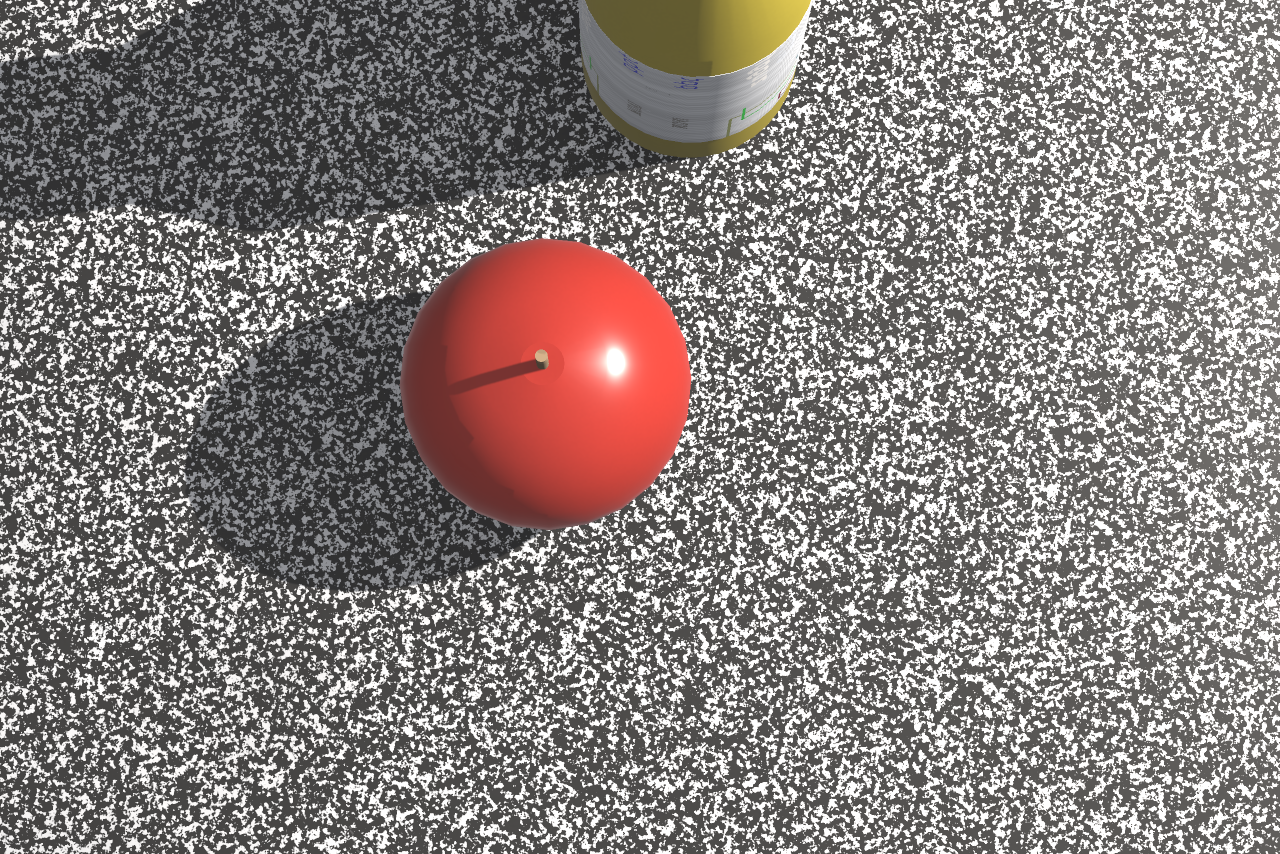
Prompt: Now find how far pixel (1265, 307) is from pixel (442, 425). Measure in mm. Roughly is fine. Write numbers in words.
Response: One hundred ninety millimetres

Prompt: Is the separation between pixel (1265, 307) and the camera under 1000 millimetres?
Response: Yep

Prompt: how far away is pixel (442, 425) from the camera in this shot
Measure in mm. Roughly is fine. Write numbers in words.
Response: Five hundred eighty-four millimetres

